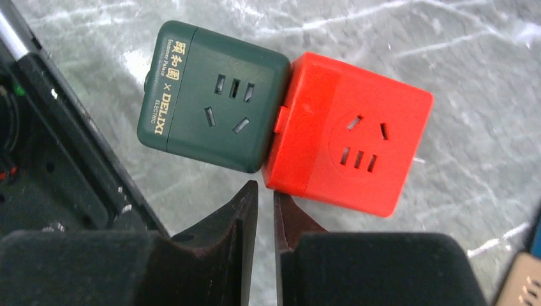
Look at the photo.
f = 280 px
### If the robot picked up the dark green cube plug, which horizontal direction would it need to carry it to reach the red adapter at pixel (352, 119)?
right

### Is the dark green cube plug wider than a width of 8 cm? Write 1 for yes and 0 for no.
0

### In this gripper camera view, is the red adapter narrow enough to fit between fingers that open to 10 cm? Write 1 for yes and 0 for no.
1

